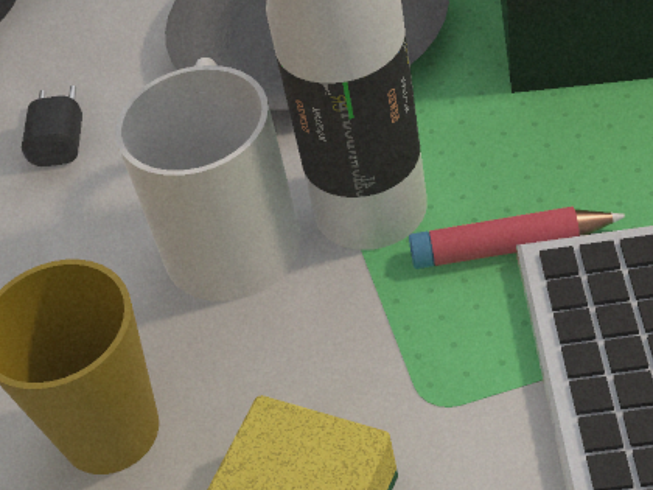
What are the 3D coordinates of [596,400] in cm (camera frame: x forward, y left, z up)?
(53.6, -11.6, -6.7)

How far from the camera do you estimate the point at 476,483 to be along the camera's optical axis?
1.765ft

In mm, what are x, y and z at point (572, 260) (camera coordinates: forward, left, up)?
(587, -116, -7)

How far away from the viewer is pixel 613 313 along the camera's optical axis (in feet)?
1.85

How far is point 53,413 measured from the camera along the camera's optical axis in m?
0.52

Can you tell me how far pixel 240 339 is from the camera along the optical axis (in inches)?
23.95

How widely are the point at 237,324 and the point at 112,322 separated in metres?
0.08

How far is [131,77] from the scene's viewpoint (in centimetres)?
75.3

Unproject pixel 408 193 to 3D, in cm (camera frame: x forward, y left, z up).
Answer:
(61.5, -4.1, 2.6)

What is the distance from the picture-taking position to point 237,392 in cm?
58.8

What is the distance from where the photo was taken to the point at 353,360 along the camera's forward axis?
1.936ft

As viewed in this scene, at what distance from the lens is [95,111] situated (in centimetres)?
73.7

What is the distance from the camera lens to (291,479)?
1.679 feet
